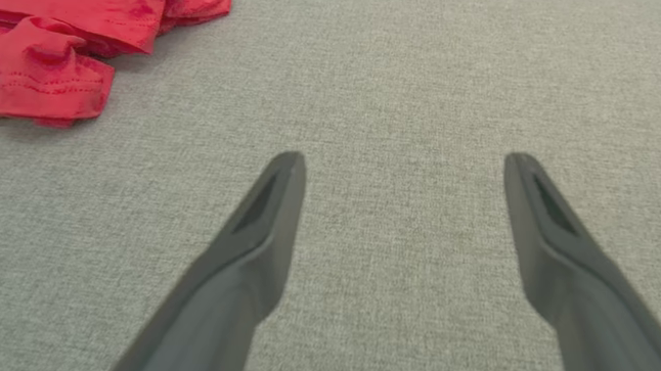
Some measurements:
The camera sees pixel (406, 70) at a depth of 285 mm.
The z-distance from the camera to pixel (87, 304) is 196 mm.
Checking pixel (296, 312) against pixel (263, 12), the one with less depth is pixel (296, 312).
The range from the camera to pixel (426, 335) is 181 mm.
The estimated depth of pixel (167, 116) from the camera is 262 mm.
The distance of pixel (296, 312) from pixel (263, 12) is about 228 mm.
In the real scene, pixel (167, 116) and pixel (219, 147) are separated by 39 mm, point to point.
The estimated distance from pixel (406, 70) to pixel (87, 304) is 194 mm.
